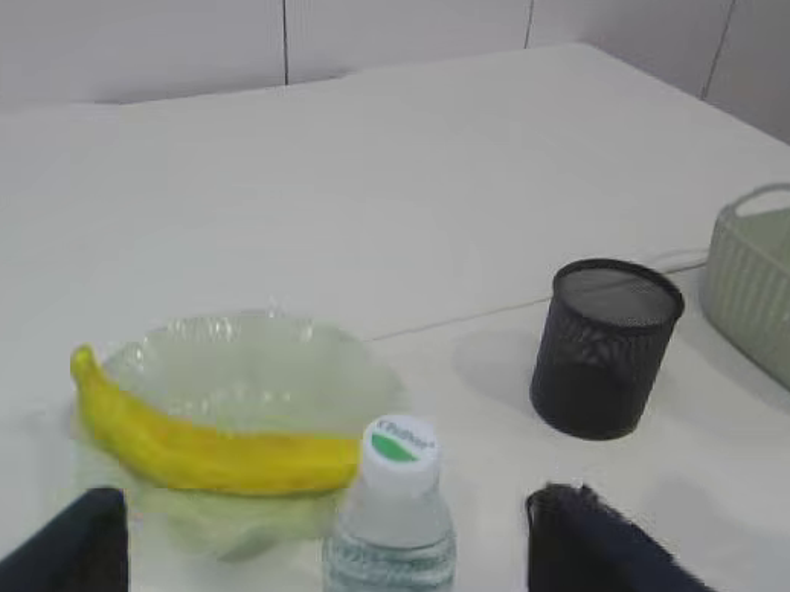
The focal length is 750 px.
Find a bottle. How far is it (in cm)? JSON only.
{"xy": [391, 548], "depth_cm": 30.8}
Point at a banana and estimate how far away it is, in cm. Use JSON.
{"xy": [186, 456], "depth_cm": 47.5}
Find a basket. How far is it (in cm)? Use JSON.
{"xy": [752, 283], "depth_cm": 57.3}
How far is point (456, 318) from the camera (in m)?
0.65
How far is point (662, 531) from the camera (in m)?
0.47
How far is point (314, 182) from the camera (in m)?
0.84
